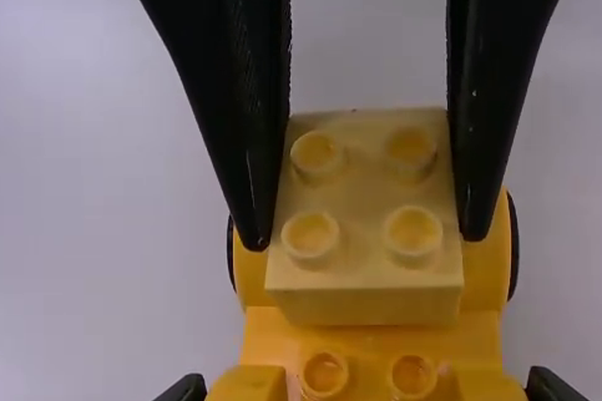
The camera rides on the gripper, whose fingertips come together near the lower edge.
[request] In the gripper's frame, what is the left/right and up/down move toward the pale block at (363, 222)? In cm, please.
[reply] left: 0.1 centimetres; up: 3.4 centimetres
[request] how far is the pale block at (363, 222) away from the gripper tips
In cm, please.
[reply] 3.5 centimetres
